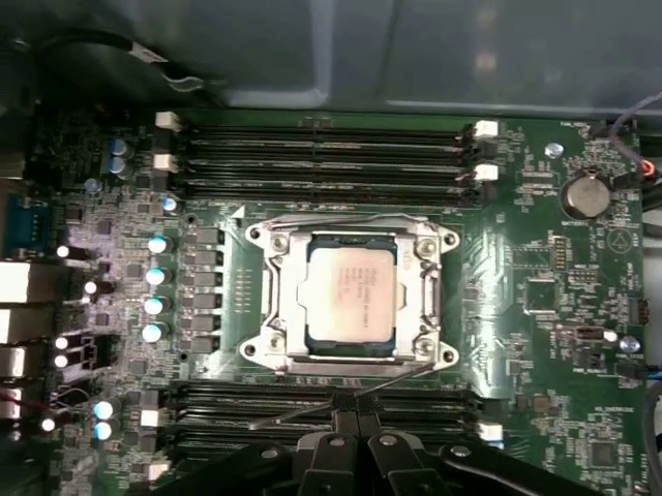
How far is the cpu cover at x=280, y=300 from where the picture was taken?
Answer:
The depth is 19.1 centimeters.
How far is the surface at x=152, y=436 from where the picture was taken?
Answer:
The depth is 17.5 centimeters.
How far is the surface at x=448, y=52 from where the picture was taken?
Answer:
The depth is 15.4 centimeters.
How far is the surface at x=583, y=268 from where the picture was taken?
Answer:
The depth is 19.8 centimeters.
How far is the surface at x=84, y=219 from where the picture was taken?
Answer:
The depth is 20.0 centimeters.
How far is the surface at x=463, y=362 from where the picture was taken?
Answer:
The depth is 19.4 centimeters.
